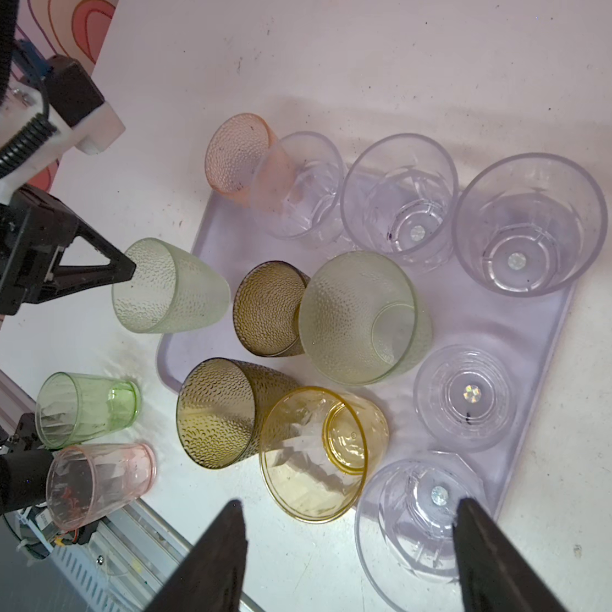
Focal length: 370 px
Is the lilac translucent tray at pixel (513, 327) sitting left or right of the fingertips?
Right.

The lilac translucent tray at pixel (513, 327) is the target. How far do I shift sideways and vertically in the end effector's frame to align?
0.138 m to the right, 0.057 m down.

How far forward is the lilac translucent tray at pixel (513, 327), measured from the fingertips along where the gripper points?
Approximately 0.192 m.

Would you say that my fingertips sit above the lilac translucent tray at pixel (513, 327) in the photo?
No.

